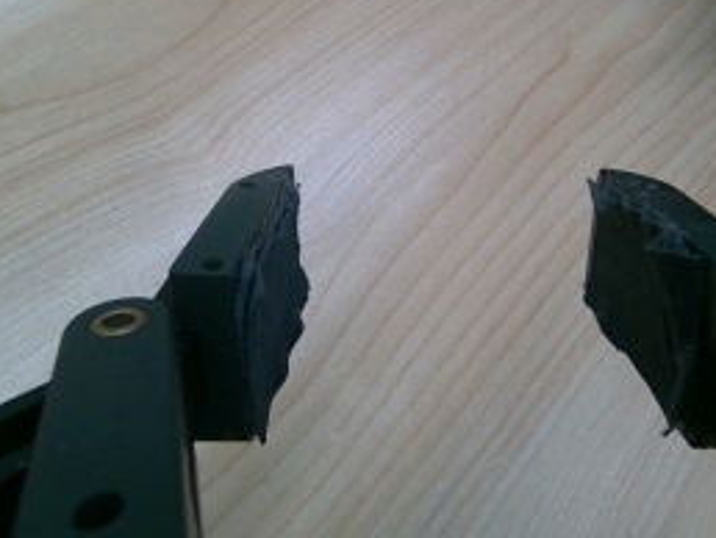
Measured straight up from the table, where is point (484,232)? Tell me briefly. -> It's 0.0 cm up.
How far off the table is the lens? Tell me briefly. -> The camera is at 16.0 cm.
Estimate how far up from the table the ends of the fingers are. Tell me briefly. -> The drop is 6.3 cm.
